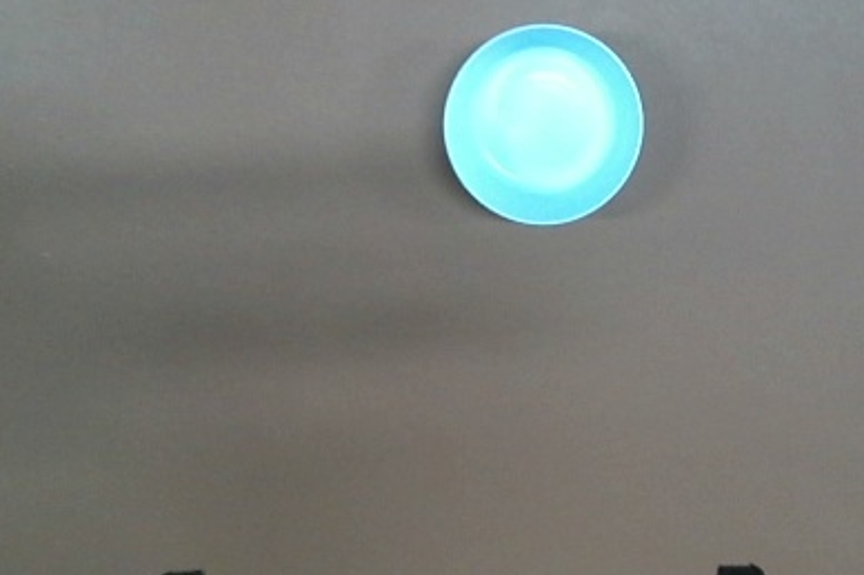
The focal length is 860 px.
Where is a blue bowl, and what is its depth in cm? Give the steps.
Pixel: (543, 105)
Edge pixels: (445, 124), (643, 124)
Apparent size = 643 - 445 = 198 px
Actual size ≈ 12.2 cm
Distance from the camera = focal length · actual size / apparent size = 860 · 12.2 / 198 = 53.0 cm
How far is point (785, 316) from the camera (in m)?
0.58
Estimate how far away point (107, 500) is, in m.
0.63
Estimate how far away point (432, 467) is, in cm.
61.9
